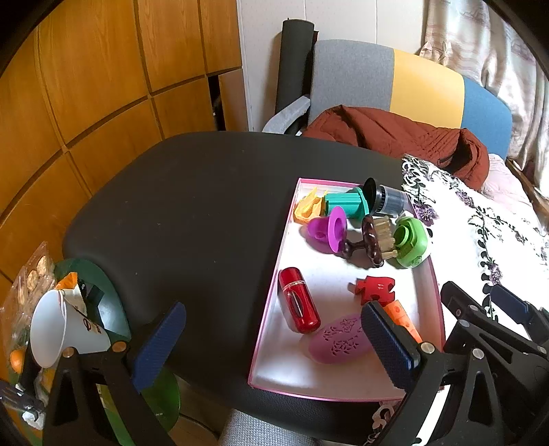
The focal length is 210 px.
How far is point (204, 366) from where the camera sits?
0.601 ft

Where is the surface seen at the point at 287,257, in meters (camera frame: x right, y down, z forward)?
(0.019, 0.021, 0.265)

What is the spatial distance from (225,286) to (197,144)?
0.459 metres

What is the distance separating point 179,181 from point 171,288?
0.828ft

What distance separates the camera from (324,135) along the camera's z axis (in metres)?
0.714

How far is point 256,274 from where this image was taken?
25.4cm

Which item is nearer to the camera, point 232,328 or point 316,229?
point 232,328

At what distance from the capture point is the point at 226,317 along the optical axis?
0.721 feet

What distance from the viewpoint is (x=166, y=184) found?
0.402 m

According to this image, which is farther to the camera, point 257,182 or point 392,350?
point 257,182

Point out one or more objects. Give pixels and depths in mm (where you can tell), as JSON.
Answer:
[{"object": "red capsule", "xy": [298, 302], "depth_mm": 201}, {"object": "white cup", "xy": [58, 329]}, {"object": "pink-rimmed white tray", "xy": [276, 274], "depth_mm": 224}, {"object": "magenta cup", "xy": [330, 230], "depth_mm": 237}, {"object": "dark clear cylinder", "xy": [385, 197]}]

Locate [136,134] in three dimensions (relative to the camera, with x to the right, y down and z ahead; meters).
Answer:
(-0.493, -0.383, 0.573)

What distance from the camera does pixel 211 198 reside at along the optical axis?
35.5 cm

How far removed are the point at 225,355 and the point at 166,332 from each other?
0.436 ft

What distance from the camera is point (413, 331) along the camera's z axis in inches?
6.42

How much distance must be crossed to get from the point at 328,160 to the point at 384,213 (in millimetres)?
191

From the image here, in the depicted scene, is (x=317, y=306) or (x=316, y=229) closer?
(x=317, y=306)

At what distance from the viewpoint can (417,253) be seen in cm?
20.5
